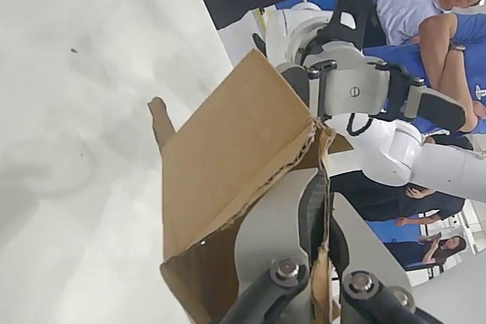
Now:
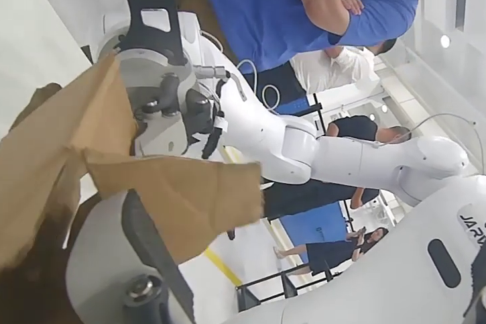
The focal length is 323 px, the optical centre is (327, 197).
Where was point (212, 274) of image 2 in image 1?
hidden
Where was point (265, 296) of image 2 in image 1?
hidden
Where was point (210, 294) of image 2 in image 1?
hidden
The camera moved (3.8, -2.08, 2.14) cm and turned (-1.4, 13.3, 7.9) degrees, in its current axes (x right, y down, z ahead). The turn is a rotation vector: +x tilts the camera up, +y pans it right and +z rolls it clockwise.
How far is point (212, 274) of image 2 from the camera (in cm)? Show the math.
Match in image 1: hidden, so can't triangulate
Depth ~ 219.3 cm
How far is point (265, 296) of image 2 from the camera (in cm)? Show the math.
Match in image 1: hidden, so can't triangulate
Depth ~ 282.1 cm
